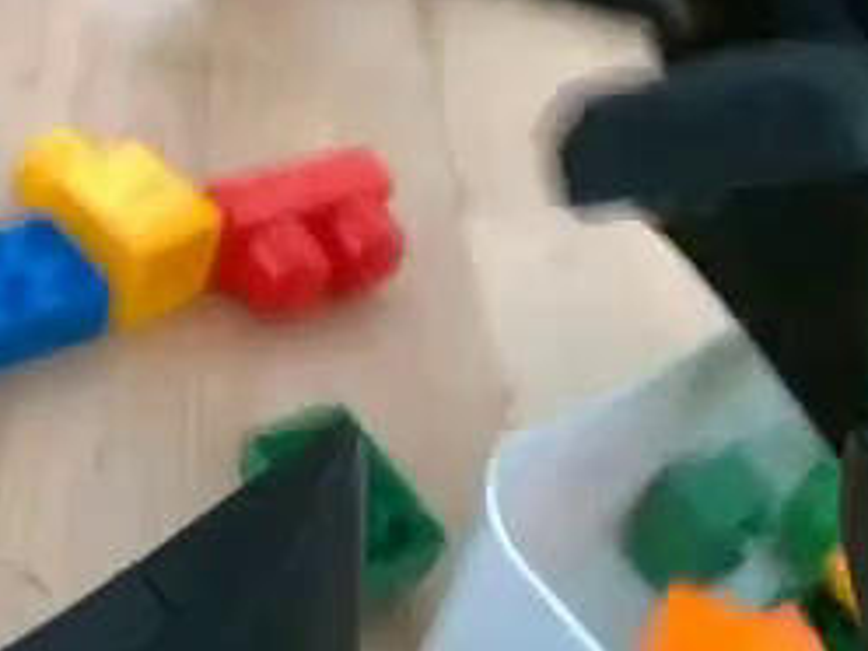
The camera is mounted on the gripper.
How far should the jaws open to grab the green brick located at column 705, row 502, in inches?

1.2

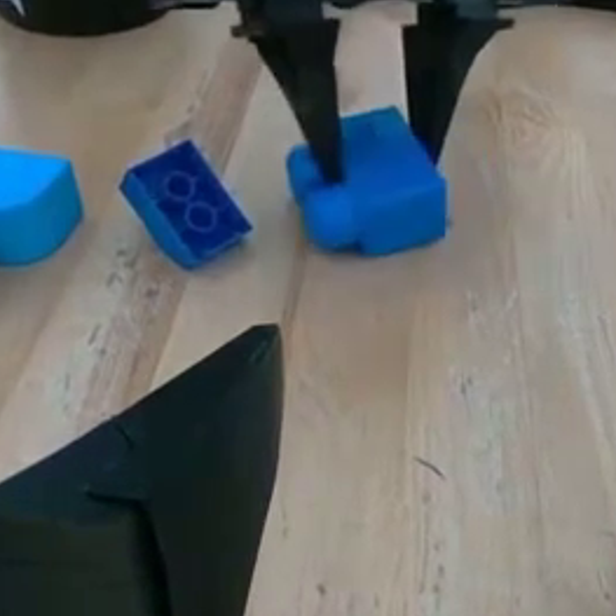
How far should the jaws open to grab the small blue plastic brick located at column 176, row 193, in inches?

1.4

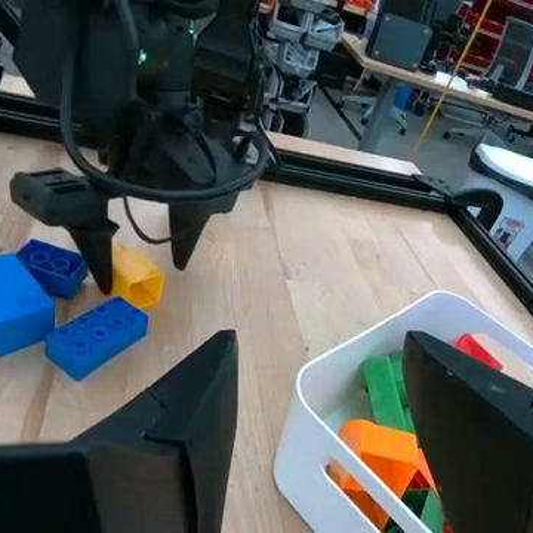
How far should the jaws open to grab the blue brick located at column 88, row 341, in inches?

1.4

